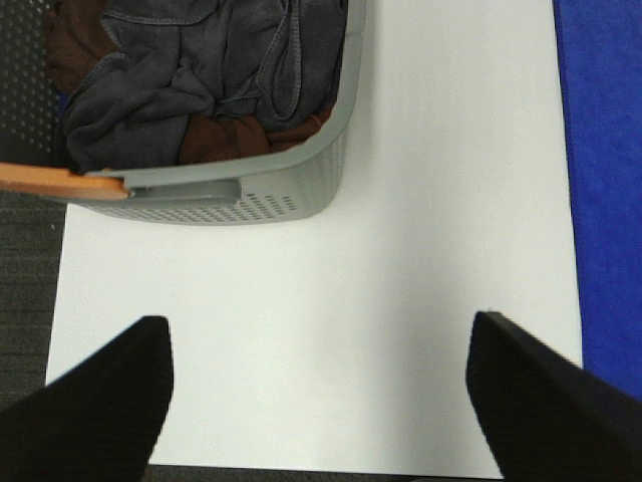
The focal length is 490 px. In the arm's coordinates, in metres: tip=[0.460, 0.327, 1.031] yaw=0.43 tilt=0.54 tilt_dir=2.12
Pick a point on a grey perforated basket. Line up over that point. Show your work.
Grey perforated basket: pixel (290, 186)
Going straight down, the gripper lands at: (335, 318)
Error right in the image ≈ -0.026 m
Error up in the image ≈ 0.080 m
Image right, in the arm's axes = (cos(yaw), sin(yaw)) = (cos(0.43), sin(0.43)) = (0.909, 0.417)
Image up, in the arm's axes = (-sin(yaw), cos(yaw)) = (-0.417, 0.909)
Move = error right × image right + error up × image up = -0.026 × (0.909, 0.417) + 0.080 × (-0.417, 0.909) = (-0.057, 0.062) m
New position = tip + move = (0.460, 0.327) + (-0.057, 0.062) = (0.403, 0.389) m
Length of the move = √((-0.057)² + 0.062²) = 0.084 m
Already lined up (within 0.02 m)? 0.084 ≥ 0.02, so no
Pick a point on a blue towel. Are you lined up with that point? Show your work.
Blue towel: pixel (606, 180)
Going straight down, the gripper lands at: (335, 318)
Error right in the image ≈ 0.226 m
Error up in the image ≈ 0.118 m
Image right, in the arm's axes = (cos(yaw), sin(yaw)) = (cos(0.43), sin(0.43)) = (0.909, 0.417)
Image up, in the arm's axes = (-sin(yaw), cos(yaw)) = (-0.417, 0.909)
Move = error right × image right + error up × image up = 0.226 × (0.909, 0.417) + 0.118 × (-0.417, 0.909) = (0.156, 0.202) m
New position = tip + move = (0.460, 0.327) + (0.156, 0.202) = (0.616, 0.529) m
Length of the move = √(0.156² + 0.202²) = 0.255 m
Lined up (within 0.02 m)? 0.255 ≥ 0.02, so no
